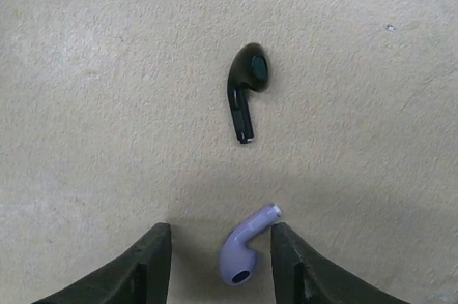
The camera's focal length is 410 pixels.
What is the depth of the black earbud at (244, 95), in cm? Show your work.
Physical span: about 3.0 cm
Opposite edges: (237, 134), (255, 43)
Apparent span = sqrt((255 - 237)^2 + (134 - 43)^2) = 93 px
Depth = focal length * physical span / apparent span = 410 * 3.0 / 93 = 13.2 cm
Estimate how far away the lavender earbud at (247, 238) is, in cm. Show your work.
Physical span: about 3.2 cm
Opposite edges: (226, 282), (262, 208)
Apparent span = sqrt((262 - 226)^2 + (282 - 208)^2) = 82 px
Depth = focal length * physical span / apparent span = 410 * 3.2 / 82 = 16.0 cm
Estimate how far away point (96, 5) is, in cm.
13.3
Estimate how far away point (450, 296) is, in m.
0.16
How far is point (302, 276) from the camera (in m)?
0.10
